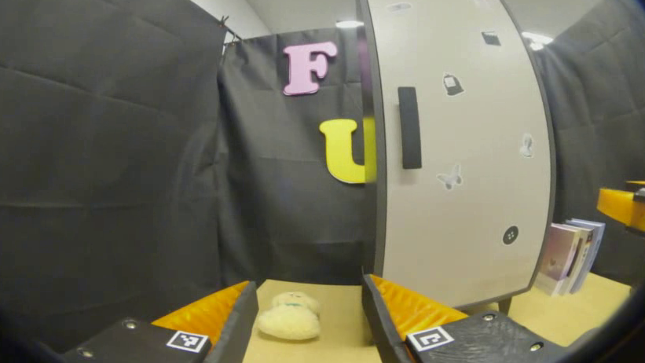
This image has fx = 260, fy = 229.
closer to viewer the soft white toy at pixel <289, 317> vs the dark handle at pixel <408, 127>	the dark handle
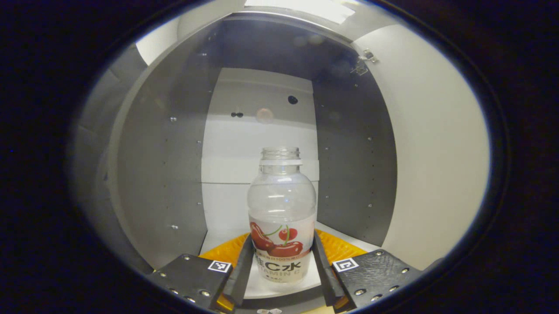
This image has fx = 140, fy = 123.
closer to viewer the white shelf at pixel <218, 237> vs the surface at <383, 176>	the surface at <383, 176>
